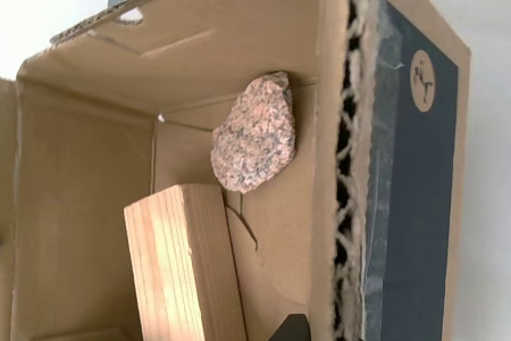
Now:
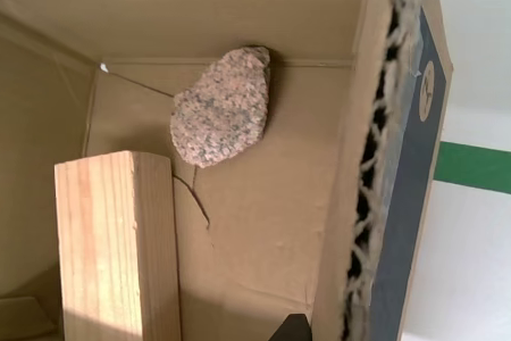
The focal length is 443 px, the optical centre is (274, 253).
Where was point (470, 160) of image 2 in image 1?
out of view
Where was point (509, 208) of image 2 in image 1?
out of view
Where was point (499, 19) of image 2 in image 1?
out of view
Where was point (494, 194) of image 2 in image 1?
out of view
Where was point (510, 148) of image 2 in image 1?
out of view
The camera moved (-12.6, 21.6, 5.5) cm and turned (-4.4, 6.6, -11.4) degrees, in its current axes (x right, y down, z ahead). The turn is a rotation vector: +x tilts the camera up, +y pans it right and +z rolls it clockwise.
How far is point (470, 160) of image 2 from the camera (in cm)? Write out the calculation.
Match in image 1: out of view, so can't triangulate
Depth ≈ 23.5 cm
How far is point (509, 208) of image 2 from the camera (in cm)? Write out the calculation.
Match in image 1: out of view, so can't triangulate
Depth ≈ 22.4 cm
